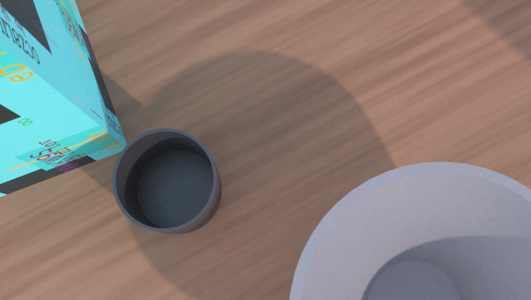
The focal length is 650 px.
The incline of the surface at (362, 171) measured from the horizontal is 0°.
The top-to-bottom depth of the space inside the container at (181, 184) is 41 mm.
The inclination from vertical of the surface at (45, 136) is 0°.
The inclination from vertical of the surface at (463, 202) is 31°.
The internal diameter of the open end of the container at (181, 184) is 39 mm.
